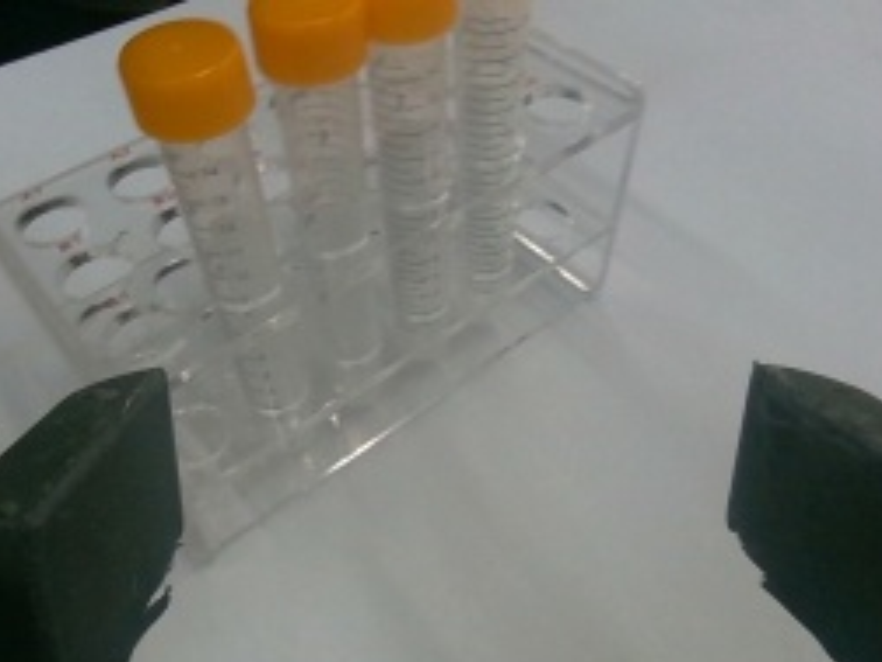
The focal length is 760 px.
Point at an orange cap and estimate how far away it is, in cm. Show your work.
Position in the image: (183, 71)
Opposite edges: (131, 98), (241, 64)
Apparent size = √((241 - 131)² + (98 - 64)²) = 115 px
Physical size ≈ 1.8 cm
Depth = focal length · physical size / apparent size = 760 · 1.8 / 115 = 11.9 cm
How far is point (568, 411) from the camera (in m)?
0.23
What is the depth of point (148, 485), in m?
0.09
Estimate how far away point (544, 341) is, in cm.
24.1
